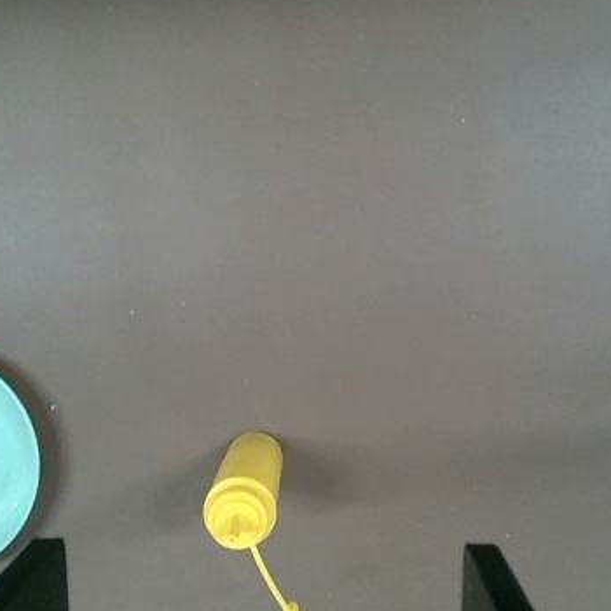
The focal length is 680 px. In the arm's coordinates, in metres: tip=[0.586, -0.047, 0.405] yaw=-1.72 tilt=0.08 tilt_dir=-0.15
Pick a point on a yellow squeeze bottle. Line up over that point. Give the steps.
Yellow squeeze bottle: at (241, 491)
Spot straight below the gripper: (298, 363)
Gap right in the picture ≈ -0.036 m
Gap up in the picture ≈ -0.066 m
Picture right, in the arm's axes = (cos(yaw), sin(yaw)) = (cos(-1.72), sin(-1.72)) = (-0.149, -0.989)
Picture up, in the arm's axes = (-sin(yaw), cos(yaw)) = (0.989, -0.149)
Move = gap right × picture right + gap up × picture up = -0.036 × (-0.149, -0.989) + (-0.066) × (0.989, -0.149) = (-0.060, 0.045) m
Goal = tip + move = (0.586, -0.047) + (-0.060, 0.045) = (0.526, -0.002) m
Distance to move = √((-0.060)² + 0.045²) = 0.075 m
Lined up before moving (within 0.02 m)? 0.075 ≥ 0.02, so no
